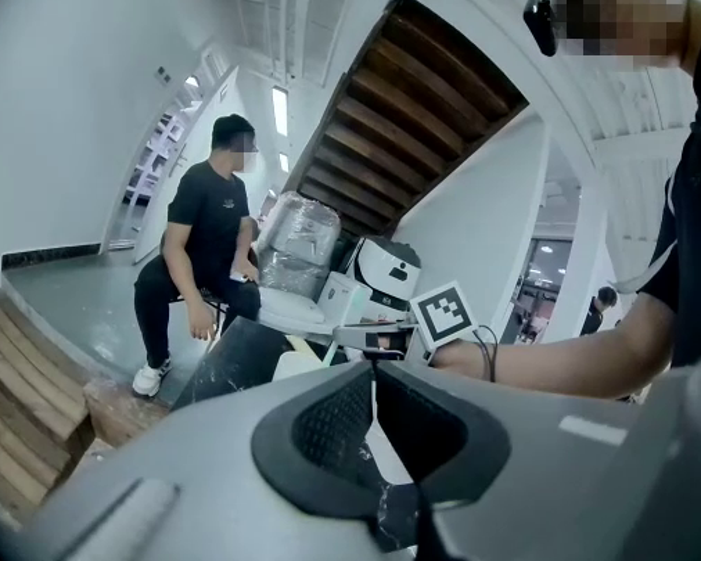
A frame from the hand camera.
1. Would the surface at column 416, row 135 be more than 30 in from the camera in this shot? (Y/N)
Y
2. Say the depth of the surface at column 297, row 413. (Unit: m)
Depth: 0.073 m.
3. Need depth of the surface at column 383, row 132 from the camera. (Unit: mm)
Looks like 1560 mm.
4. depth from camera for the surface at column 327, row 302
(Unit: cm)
The camera is 139.5 cm from the surface at column 327, row 302.
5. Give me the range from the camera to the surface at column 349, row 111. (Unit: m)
I'd estimate 1.473 m.
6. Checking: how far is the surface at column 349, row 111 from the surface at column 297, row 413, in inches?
About 80.5 in.
